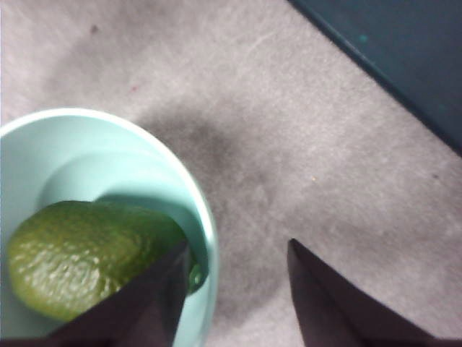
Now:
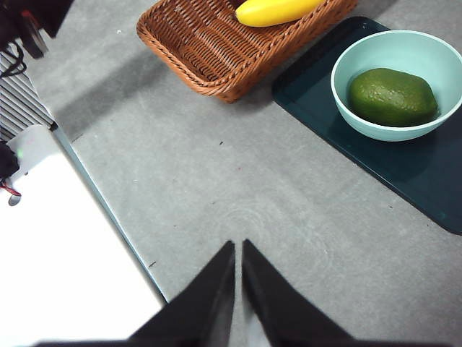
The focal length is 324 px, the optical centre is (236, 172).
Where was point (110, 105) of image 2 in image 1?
out of view
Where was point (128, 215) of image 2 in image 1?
out of view
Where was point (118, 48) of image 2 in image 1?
out of view
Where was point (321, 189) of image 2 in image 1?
[298, 138]
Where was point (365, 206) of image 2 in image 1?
[385, 175]
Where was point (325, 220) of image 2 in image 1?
[303, 204]
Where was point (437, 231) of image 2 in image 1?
out of view
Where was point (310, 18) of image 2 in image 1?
out of view
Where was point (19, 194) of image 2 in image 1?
out of view
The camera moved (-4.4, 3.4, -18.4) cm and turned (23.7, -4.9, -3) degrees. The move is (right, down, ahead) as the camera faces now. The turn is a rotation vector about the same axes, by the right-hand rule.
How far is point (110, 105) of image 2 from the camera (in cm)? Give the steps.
Match in image 1: out of view, so can't triangulate
Depth ~ 46.6 cm
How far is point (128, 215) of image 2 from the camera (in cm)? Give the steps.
Match in image 1: out of view, so can't triangulate
Depth ~ 38.1 cm
